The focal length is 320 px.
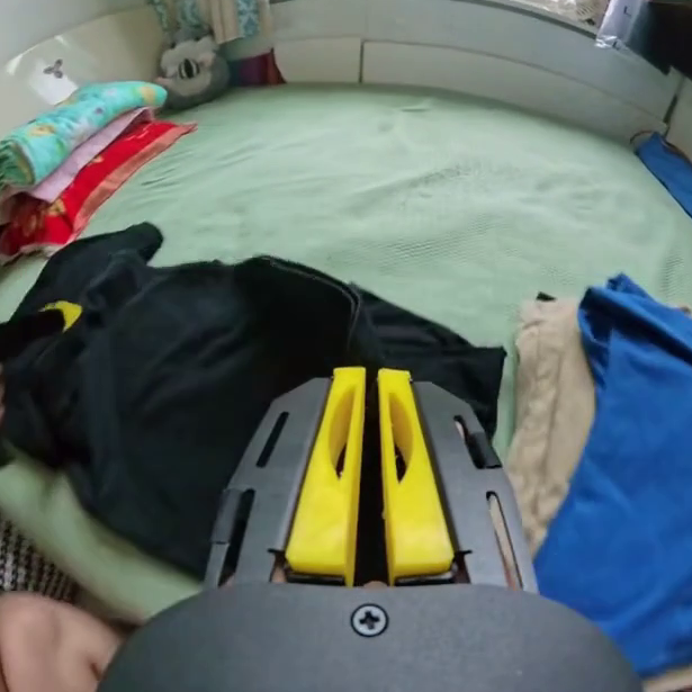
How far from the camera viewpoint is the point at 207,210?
50.9 cm

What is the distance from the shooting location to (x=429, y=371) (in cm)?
29.1

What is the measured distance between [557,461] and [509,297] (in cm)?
22.5

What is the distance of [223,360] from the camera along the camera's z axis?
33.3 centimetres

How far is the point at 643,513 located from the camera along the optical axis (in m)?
0.12

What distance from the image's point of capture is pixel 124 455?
0.28 meters

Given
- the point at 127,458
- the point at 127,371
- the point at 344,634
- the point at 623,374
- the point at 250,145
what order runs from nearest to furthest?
1. the point at 344,634
2. the point at 623,374
3. the point at 127,458
4. the point at 127,371
5. the point at 250,145

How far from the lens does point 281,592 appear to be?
4.5 cm

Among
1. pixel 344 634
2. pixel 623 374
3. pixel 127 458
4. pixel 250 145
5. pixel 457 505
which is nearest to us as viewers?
pixel 344 634

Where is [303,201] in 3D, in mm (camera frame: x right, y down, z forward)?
(-73, -235, 493)

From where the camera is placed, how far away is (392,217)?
45.0 centimetres

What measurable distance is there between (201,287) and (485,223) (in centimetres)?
41.3

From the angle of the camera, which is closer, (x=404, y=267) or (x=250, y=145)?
(x=404, y=267)

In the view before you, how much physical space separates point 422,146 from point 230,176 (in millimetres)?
414

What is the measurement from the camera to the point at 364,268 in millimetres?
391

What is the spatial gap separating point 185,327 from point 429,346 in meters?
0.28

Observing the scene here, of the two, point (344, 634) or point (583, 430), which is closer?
point (344, 634)

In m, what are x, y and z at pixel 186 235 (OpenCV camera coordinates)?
(-0.260, -0.182, 0.471)

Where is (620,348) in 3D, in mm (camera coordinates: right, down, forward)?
(198, -4, 176)

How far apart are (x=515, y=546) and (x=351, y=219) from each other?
462 mm

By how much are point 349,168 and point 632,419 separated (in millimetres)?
594

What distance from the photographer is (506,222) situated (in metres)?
0.44
